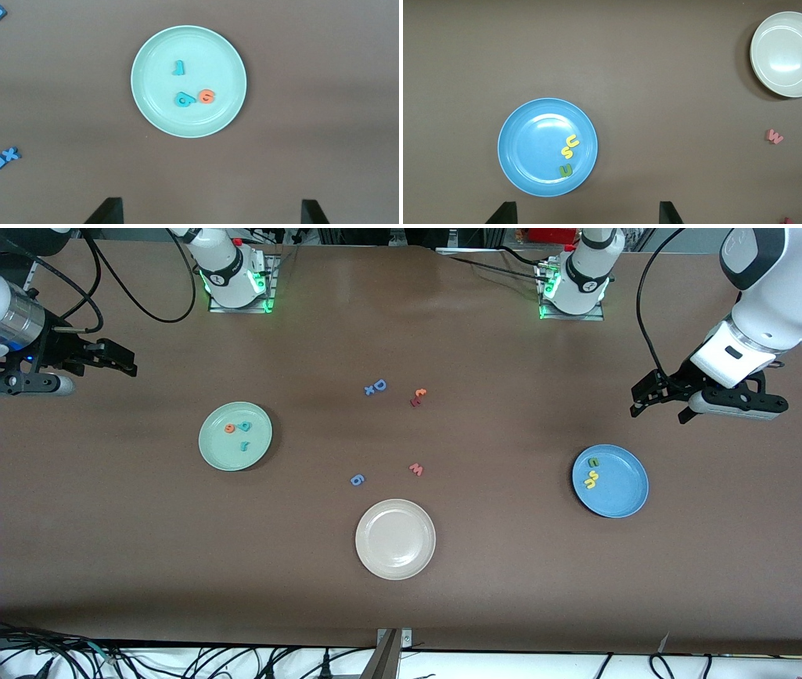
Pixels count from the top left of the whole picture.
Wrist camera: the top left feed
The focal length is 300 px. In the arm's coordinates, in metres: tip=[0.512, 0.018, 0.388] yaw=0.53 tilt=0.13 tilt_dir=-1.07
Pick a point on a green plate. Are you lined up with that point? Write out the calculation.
Green plate: at (157, 95)
Where the gripper would land: (227, 76)
Error right in the picture ≈ -0.128 m
Error up in the picture ≈ -0.034 m
Picture right, in the arm's axes = (cos(yaw), sin(yaw)) = (cos(0.53), sin(0.53)) = (0.863, 0.506)
Picture up, in the arm's axes = (-sin(yaw), cos(yaw)) = (-0.506, 0.863)
Move = error right × picture right + error up × picture up = -0.128 × (0.863, 0.506) + (-0.034) × (-0.506, 0.863) = (-0.093, -0.094) m
Goal = tip + move = (0.512, 0.018) + (-0.093, -0.094) = (0.419, -0.076) m
Distance to move = √((-0.093)² + (-0.094)²) = 0.132 m
Lined up (within 0.02 m)? 0.132 ≥ 0.02, so no
